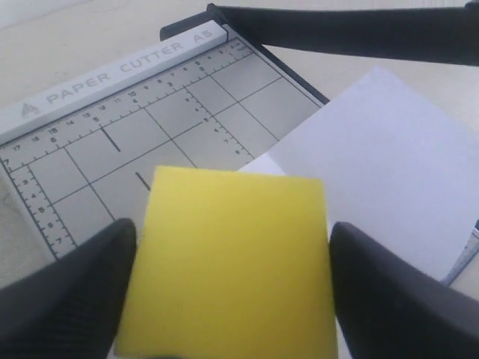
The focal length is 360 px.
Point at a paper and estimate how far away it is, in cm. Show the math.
Location: (230, 283)
Edges: (135, 262), (329, 267)
Apparent size = sqrt((329 - 135)^2 + (267 - 262)^2) = 194 px
Actual size ≈ 5.8 cm
Depth = focal length * actual size / apparent size = 360 * 5.8 / 194 = 10.8 cm
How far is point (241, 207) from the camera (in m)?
0.119
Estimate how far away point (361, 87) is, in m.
0.227
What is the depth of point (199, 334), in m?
0.097
